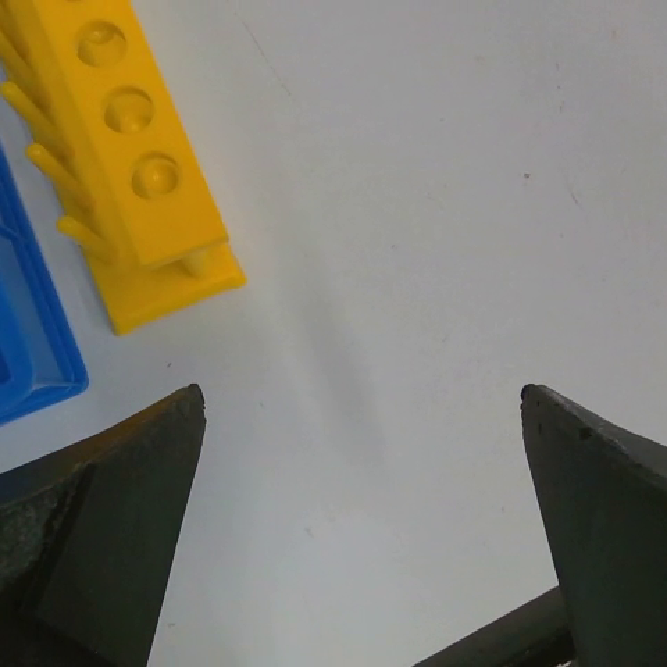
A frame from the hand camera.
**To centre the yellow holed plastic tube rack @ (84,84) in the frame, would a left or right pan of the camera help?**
Left

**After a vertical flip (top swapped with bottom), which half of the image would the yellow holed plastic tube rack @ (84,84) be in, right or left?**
Left

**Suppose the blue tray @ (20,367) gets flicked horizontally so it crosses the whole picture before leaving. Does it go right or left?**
Right

